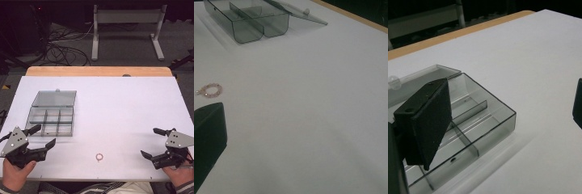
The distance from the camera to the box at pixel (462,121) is 262 mm.
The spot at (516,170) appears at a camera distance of 207 mm.
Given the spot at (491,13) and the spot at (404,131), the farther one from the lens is the spot at (491,13).
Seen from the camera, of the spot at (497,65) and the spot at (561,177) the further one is the spot at (497,65).
